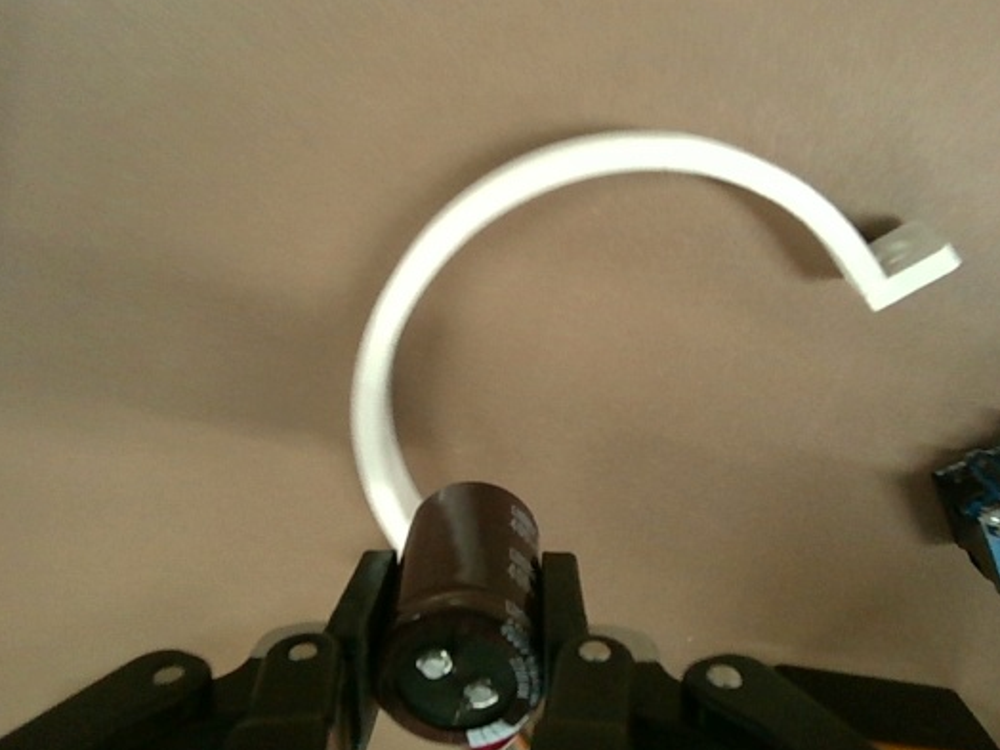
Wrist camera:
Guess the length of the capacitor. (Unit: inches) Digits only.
2.0
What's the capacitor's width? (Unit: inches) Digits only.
1.0
